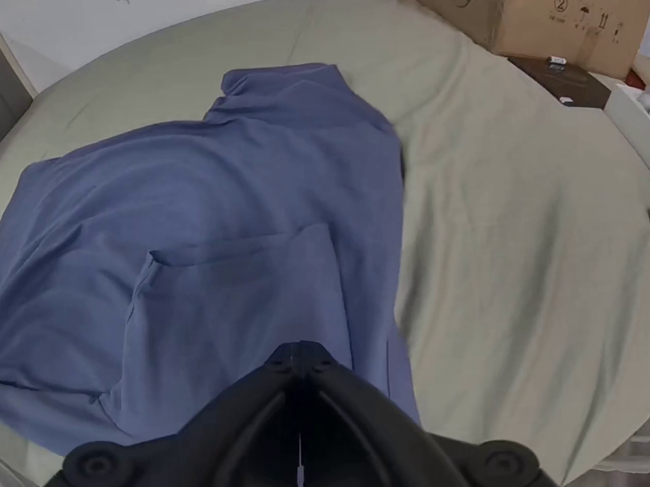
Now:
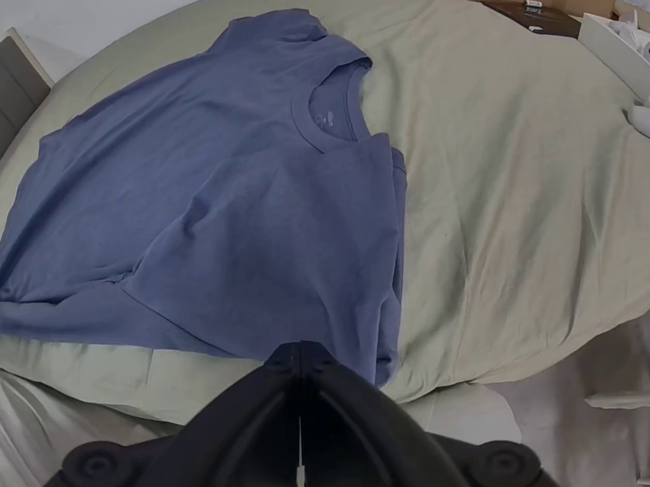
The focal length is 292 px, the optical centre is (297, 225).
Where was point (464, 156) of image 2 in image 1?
[499, 306]
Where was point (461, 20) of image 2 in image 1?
[491, 86]
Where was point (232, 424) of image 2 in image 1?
on the gripper
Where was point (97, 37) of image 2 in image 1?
[84, 48]
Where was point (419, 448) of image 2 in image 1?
on the gripper
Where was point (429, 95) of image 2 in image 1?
[465, 210]
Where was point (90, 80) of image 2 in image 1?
[70, 104]
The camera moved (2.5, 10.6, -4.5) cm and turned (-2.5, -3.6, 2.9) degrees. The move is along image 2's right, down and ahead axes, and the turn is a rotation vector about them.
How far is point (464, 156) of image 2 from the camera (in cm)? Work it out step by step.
Same point in image 1: (499, 306)
Lens distortion: too large to triangulate
Depth by eye: about 22.1 cm
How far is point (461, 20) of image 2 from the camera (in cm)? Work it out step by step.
Same point in image 1: (491, 86)
Lens distortion: too large to triangulate
Depth by eye: about 35.6 cm
